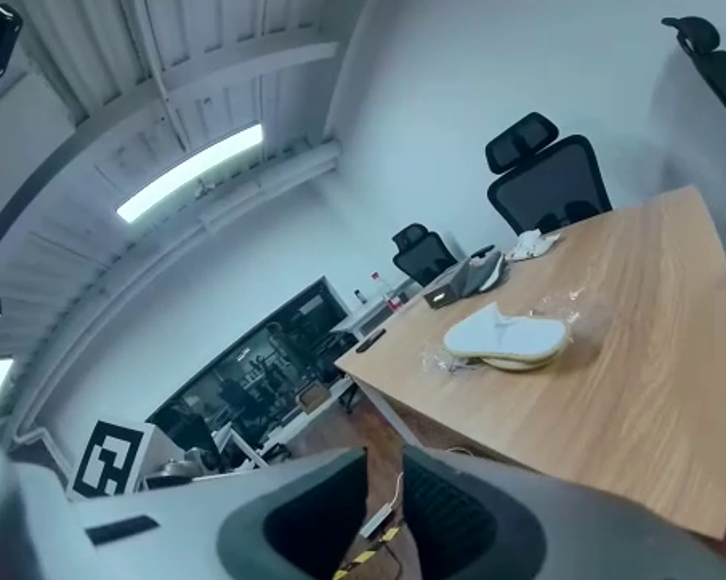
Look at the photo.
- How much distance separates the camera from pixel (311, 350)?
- 10.0 feet
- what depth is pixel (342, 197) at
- 10.3 feet
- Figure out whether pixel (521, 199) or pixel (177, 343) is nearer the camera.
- Pixel (521, 199)
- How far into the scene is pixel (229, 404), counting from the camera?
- 8.6 feet
